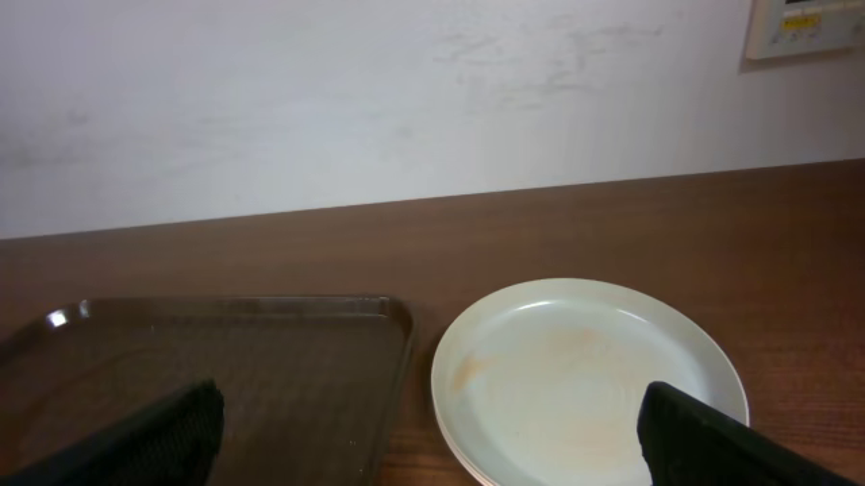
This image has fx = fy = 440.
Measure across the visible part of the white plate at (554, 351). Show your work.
True span ≈ 18.7 cm
Edges: (431, 382), (739, 382)
Span in the image = 739 − 431 = 308 px
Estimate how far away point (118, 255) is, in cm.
59.8
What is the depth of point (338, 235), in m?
0.564
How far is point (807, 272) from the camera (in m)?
0.374
